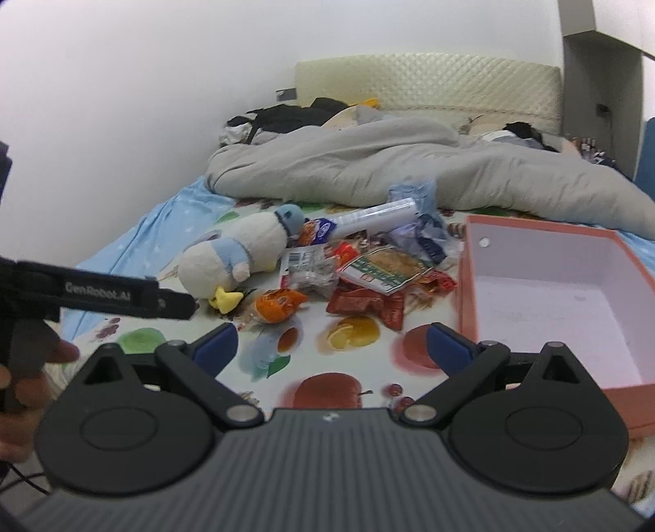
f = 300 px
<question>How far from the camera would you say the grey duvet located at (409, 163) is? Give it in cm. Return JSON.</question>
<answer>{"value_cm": 76.2}</answer>
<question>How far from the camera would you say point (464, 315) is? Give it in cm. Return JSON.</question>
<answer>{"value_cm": 35.5}</answer>
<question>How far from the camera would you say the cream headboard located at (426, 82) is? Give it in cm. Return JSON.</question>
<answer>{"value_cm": 164.8}</answer>
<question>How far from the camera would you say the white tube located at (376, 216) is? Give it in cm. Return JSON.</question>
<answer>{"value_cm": 61.2}</answer>
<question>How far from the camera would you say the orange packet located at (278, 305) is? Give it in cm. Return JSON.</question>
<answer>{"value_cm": 43.1}</answer>
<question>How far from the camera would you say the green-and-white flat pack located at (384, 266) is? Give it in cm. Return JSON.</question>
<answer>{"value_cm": 50.5}</answer>
